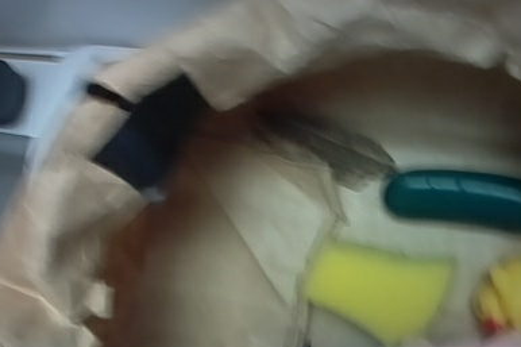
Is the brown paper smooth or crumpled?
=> Crumpled
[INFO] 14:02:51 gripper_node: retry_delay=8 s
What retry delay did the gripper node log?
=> 8 s
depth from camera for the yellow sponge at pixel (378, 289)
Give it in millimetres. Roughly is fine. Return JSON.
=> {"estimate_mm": 210}
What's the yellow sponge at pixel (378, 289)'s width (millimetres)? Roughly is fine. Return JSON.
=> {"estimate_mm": 40}
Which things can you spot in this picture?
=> Brown paper, a dark green rounded object, a yellow sponge-like block, a yellow and red object, a black object
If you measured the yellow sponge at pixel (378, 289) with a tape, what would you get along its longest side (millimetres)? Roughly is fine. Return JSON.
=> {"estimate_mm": 63}
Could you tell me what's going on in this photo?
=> It is a blurry view into a crumpled brown paper bag or lining holding a few colourful items, with a black object near its edge.
